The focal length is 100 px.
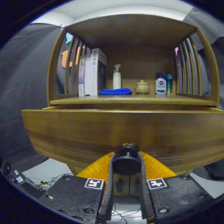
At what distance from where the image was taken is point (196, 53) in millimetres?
213

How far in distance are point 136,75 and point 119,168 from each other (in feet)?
1.820

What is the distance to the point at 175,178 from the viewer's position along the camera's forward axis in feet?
0.166

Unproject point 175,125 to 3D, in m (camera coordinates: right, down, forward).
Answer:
(0.085, 0.020, 0.116)

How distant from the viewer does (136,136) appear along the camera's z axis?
13.0cm

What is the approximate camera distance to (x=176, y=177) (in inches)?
2.04

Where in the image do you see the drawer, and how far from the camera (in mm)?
(131, 131), 130 mm

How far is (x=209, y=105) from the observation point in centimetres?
18.5

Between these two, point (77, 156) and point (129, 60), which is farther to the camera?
point (129, 60)

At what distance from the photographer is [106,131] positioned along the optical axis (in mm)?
137

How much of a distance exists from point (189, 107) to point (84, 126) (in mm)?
275

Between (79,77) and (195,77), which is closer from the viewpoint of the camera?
(195,77)

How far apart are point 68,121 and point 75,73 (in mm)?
385

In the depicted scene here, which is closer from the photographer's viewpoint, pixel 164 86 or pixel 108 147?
pixel 108 147

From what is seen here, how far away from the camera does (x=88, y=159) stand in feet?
0.509

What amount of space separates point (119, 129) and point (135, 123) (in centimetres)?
2.3

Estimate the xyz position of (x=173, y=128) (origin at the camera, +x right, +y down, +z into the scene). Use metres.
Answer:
(0.084, 0.026, 0.117)

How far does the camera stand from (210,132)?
4.09 inches
